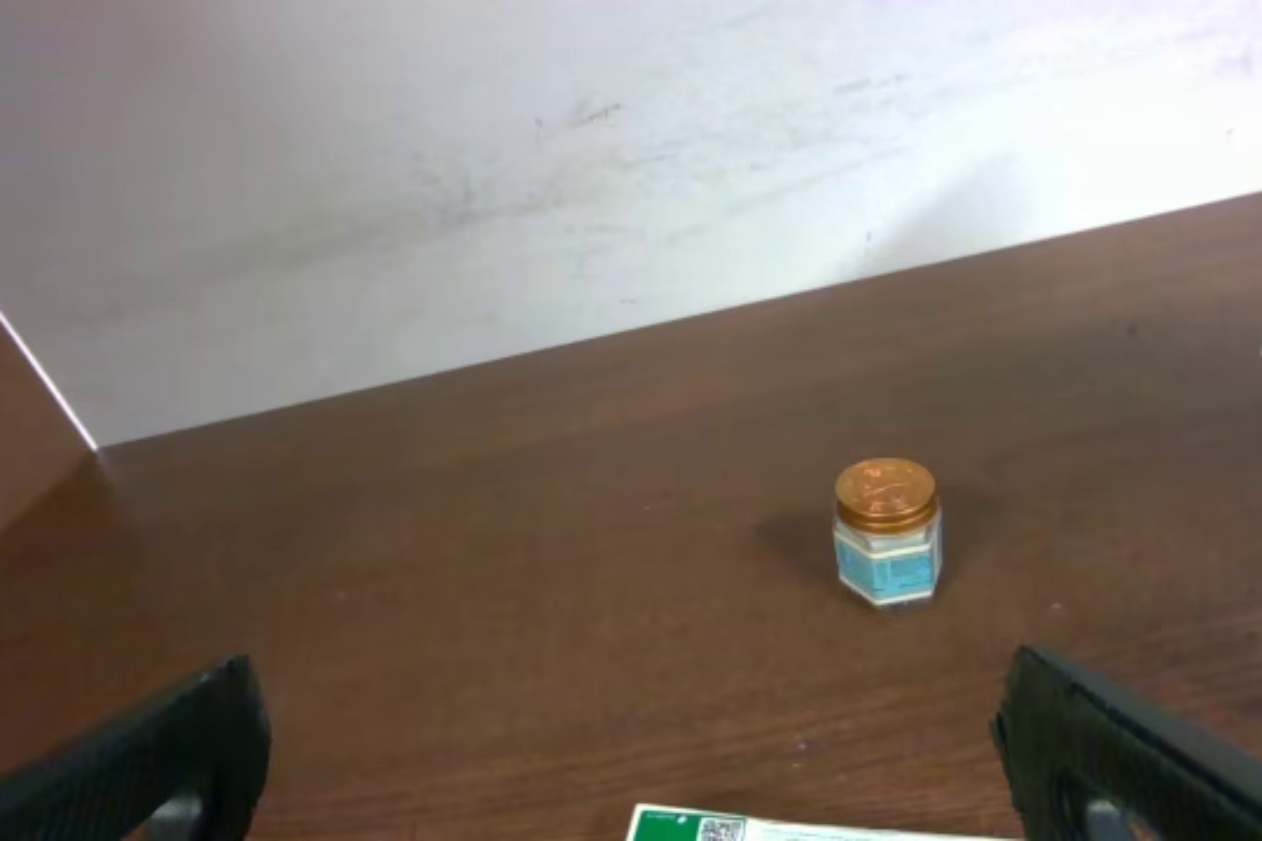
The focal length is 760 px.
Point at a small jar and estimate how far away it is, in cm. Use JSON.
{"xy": [889, 545], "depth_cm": 29.9}
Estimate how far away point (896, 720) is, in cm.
27.4
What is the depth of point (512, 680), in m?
0.333
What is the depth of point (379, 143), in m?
0.558
